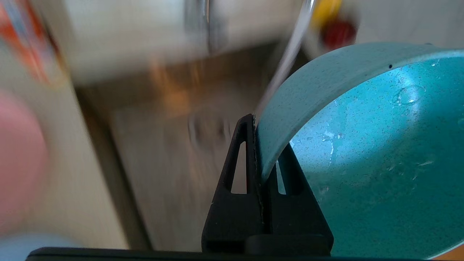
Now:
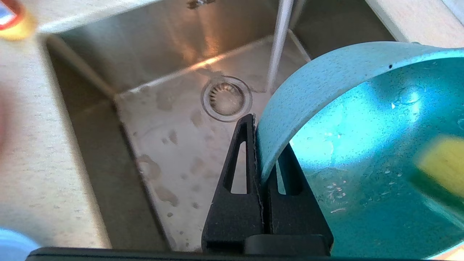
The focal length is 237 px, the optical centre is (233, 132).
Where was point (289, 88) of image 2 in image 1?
on the gripper
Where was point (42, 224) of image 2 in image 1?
[79, 230]
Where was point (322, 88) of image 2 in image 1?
on the gripper
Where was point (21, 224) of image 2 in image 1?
[60, 229]
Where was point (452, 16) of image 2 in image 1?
hidden
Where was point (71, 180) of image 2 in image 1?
[102, 193]
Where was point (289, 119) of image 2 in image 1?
on the gripper
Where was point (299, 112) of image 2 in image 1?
on the gripper
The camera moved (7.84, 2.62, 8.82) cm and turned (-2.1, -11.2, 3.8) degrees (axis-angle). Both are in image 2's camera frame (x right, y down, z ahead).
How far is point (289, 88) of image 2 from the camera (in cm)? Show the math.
Match in image 1: it moves with the camera, so can't triangulate
Estimated depth: about 10.3 cm
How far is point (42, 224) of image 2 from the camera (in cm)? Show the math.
Match in image 1: (79, 230)
Lens distortion: small
With the camera's turn undone = (79, 230) rotated by (2.1, 11.2, -3.8) degrees = (145, 219)
Disparity in x = 145 - 42 = 103 px
Pixels from centre = 145 - 233 = -88 px
Depth = (focal length * move right - pixels from centre * move ahead) / disparity = (237 * 7.84 - (-88) * 8.82) / 103 = (1858.08 - (-776.16)) / 103 = 2634.24 / 103 = 25.6 cm
